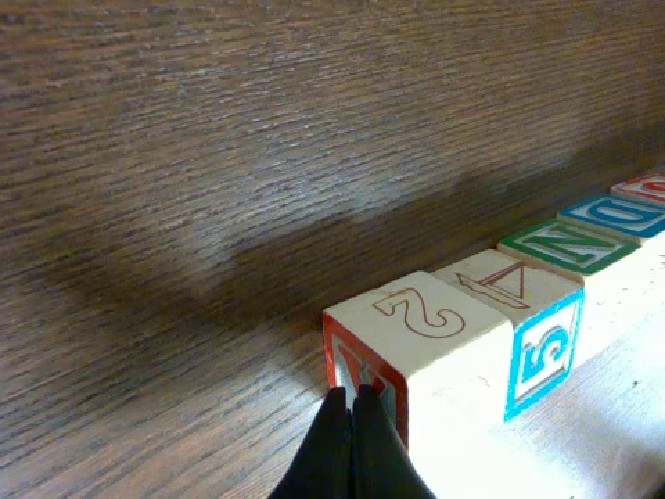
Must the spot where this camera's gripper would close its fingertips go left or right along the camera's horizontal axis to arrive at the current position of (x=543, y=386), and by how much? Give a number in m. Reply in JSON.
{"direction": "right", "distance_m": 0.050}

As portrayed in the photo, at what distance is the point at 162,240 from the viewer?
0.264 ft

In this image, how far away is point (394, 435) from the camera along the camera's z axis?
0.07 m

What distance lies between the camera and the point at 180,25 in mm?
71

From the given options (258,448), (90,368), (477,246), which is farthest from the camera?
(477,246)

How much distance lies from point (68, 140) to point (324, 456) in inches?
2.36

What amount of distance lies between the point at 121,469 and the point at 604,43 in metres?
0.17

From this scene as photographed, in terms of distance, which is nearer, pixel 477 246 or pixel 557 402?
pixel 477 246

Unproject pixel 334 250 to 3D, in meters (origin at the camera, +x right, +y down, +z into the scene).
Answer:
(0.001, 0.000, 0.101)

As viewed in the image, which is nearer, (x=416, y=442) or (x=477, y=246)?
(x=416, y=442)

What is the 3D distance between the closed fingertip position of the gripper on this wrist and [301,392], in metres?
0.02

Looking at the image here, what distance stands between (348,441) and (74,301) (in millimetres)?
51

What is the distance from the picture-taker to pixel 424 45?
9.7cm

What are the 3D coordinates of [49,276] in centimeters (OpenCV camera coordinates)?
(-4.5, 0.4, 7.3)

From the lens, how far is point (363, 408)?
0.08 metres

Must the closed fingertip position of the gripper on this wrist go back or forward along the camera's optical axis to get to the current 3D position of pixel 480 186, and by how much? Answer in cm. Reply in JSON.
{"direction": "forward", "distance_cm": 2.7}

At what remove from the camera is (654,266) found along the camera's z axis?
0.13 metres

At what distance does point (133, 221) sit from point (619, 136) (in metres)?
0.16

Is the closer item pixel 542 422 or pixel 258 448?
pixel 258 448

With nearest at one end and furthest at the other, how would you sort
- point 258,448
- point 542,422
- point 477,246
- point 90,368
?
point 90,368, point 258,448, point 477,246, point 542,422

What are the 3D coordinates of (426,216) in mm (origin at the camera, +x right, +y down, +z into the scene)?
(24, -8, 114)

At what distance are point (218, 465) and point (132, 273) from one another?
0.05m

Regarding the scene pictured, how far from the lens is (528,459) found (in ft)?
0.66

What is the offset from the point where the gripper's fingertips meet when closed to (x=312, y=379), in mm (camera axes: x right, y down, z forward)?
(-9, -2, 16)

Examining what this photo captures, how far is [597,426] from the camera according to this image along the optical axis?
0.781ft

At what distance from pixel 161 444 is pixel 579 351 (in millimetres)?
105

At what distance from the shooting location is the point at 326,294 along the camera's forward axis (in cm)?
10.4
